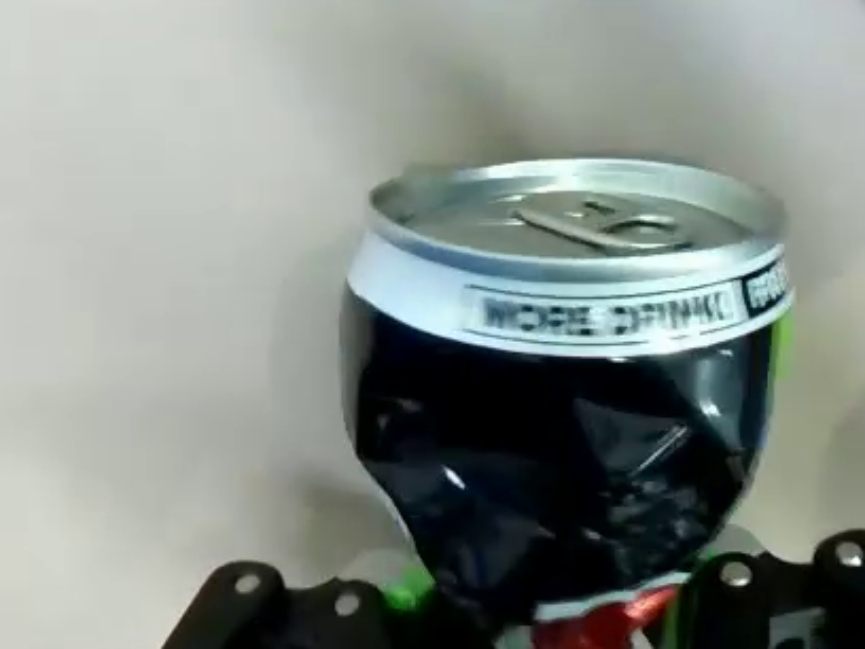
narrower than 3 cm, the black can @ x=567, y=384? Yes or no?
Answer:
no
